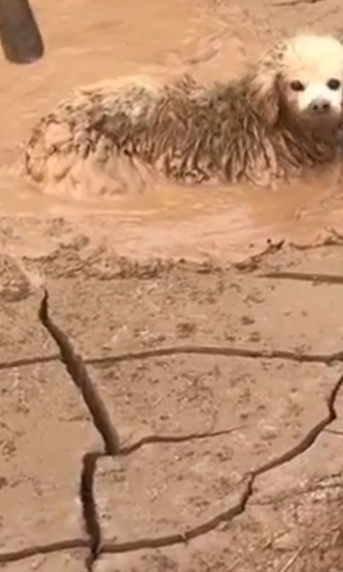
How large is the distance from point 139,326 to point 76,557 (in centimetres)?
83

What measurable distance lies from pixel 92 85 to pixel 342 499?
6.82ft

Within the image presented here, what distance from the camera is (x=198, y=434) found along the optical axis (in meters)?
3.40

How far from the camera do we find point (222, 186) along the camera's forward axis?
4377 mm

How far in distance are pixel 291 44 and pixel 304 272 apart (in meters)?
0.79

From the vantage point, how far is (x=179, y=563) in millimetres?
3042

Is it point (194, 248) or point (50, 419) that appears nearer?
point (50, 419)

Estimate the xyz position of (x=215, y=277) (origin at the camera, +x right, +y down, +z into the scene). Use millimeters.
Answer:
(121, -23, 3945)

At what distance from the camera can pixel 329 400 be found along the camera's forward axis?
137 inches

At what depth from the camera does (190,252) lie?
407 centimetres

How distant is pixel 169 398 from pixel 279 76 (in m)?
1.20

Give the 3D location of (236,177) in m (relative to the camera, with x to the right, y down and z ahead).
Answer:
(0.20, -0.33, 4.38)

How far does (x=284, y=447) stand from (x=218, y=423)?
181mm

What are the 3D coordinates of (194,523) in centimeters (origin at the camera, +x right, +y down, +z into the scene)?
(5, 51, 314)

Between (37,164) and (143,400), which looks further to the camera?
(37,164)

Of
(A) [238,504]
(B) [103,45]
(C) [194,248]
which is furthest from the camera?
(B) [103,45]

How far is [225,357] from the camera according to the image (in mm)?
3638

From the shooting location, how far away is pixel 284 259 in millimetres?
4010

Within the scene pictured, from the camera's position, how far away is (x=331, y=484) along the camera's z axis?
3.19 meters

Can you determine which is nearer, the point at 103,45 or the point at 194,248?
the point at 194,248

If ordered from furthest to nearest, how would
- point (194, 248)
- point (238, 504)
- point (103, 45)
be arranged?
1. point (103, 45)
2. point (194, 248)
3. point (238, 504)

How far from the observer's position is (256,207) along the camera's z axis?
4288 mm

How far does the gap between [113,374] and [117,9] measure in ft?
6.92
